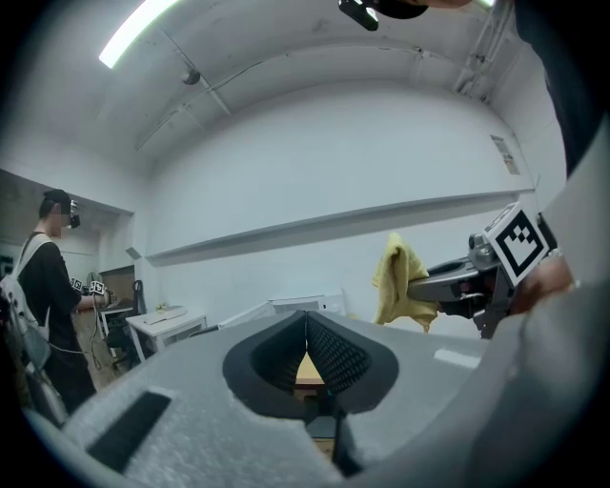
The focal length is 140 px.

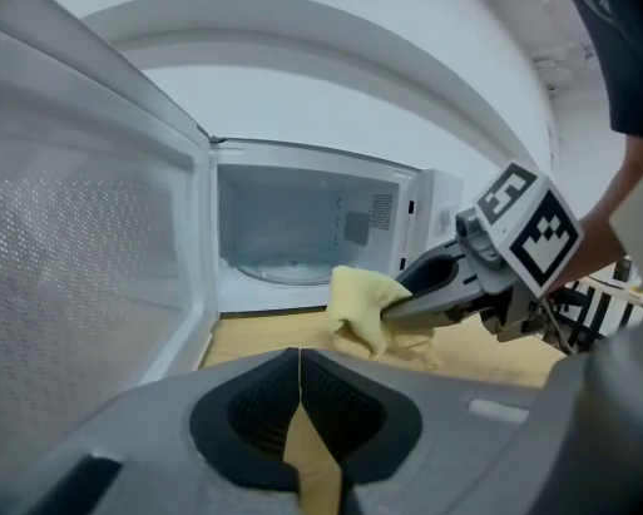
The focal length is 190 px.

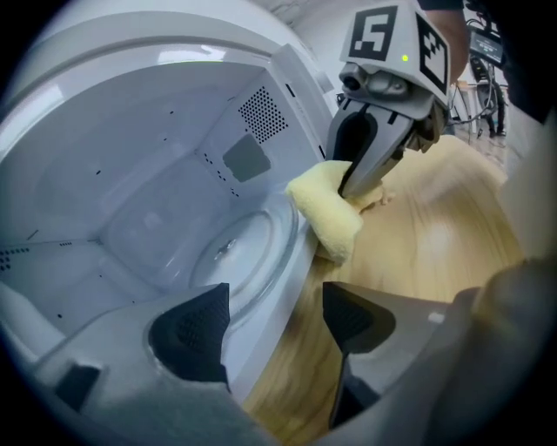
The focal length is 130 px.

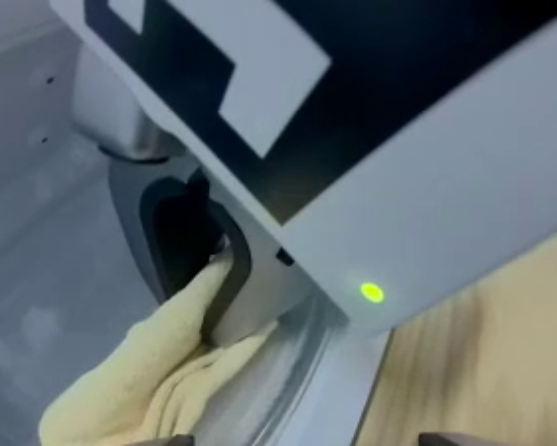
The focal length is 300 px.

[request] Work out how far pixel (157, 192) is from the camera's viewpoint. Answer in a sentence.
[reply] Pixel (157, 192) sits about 12.7 centimetres away.
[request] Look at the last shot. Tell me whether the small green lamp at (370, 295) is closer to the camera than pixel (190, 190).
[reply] Yes.
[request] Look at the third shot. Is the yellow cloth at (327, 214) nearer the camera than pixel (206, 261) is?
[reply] Yes.
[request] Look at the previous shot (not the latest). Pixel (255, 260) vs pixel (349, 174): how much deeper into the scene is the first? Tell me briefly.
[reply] Estimated 2.4 centimetres.
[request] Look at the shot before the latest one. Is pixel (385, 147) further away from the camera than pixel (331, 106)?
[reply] No.
